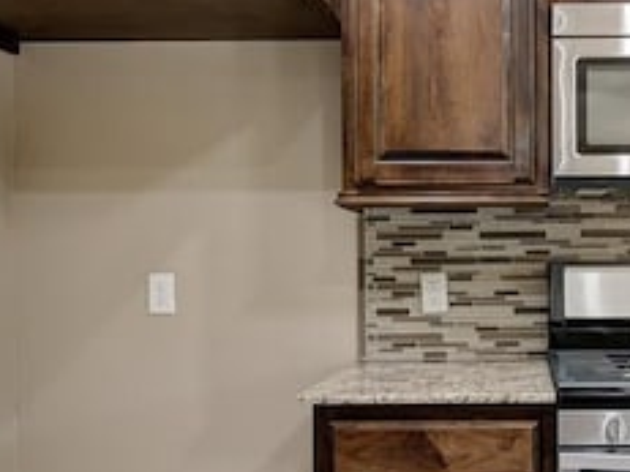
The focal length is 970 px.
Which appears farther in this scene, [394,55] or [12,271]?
[12,271]

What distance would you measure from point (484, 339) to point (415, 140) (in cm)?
65

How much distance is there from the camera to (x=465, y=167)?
7.72 feet

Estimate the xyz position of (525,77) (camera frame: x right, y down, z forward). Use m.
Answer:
(0.51, -0.38, 2.31)

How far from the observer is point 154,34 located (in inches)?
111

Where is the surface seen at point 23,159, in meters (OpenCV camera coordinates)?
(-0.79, -0.21, 2.97)

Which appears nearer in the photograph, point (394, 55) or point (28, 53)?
point (394, 55)

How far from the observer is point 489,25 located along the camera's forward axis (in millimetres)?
2332

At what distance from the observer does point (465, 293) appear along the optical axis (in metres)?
2.68

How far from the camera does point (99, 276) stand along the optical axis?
115 inches

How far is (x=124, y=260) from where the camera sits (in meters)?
2.91

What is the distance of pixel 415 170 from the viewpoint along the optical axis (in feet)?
7.78

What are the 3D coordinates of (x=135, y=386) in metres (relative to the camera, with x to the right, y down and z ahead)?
(-0.49, 0.43, 2.89)

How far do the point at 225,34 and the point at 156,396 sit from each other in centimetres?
103

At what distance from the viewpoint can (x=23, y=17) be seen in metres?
2.68

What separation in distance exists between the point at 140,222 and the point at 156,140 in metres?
0.23

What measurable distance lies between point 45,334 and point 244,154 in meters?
0.76

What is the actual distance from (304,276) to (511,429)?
96 centimetres

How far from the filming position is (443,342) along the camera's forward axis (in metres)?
2.69

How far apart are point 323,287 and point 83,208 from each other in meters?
0.71

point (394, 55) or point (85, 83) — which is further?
point (85, 83)
